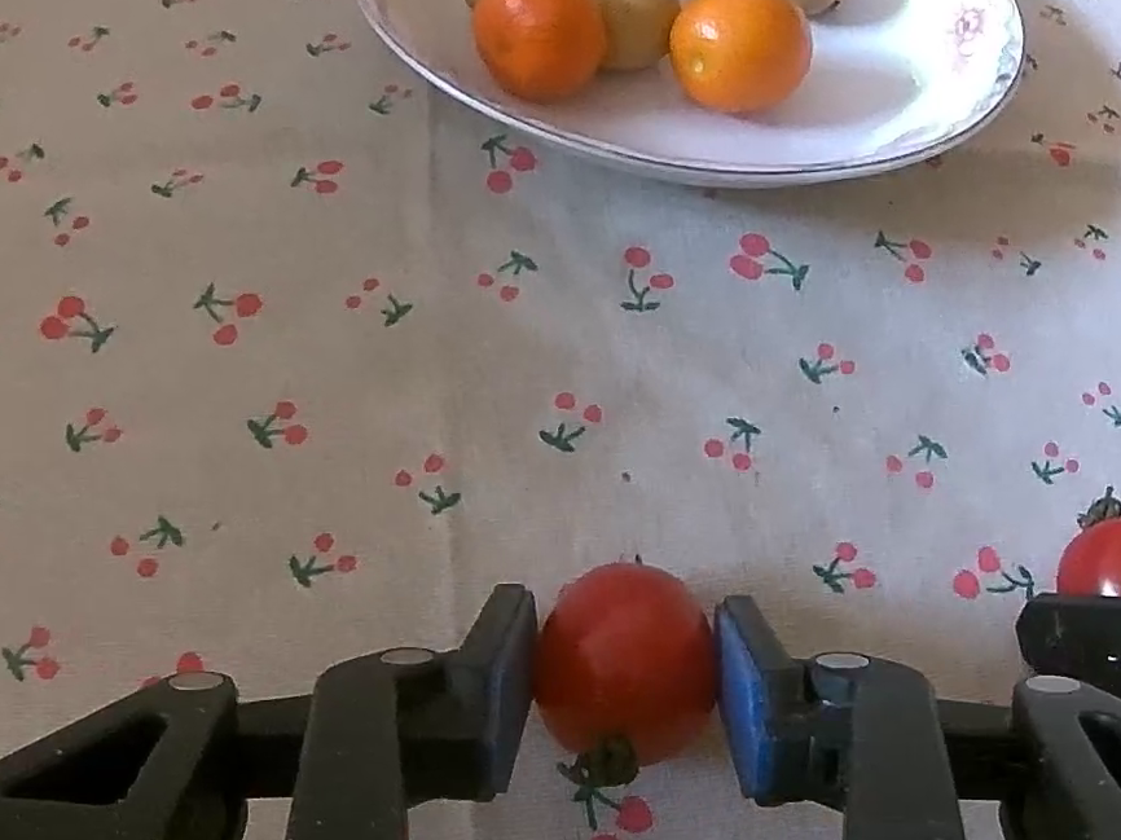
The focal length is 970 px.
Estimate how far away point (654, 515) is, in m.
0.19
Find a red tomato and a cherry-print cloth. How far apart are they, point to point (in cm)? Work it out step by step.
Red tomato: pixel (627, 678), depth ≈ 13.9 cm
Cherry-print cloth: pixel (114, 299), depth ≈ 19.7 cm
Offset across the image ≈ 13.2 cm
Depth offset = 19.7 - 13.9 = 5.8 cm
Straight-line distance = √(offset across the image² + depth offset²) = √(13.2² + 5.8²) = 14.4 cm
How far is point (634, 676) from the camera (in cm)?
13.9
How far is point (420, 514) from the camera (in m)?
0.18
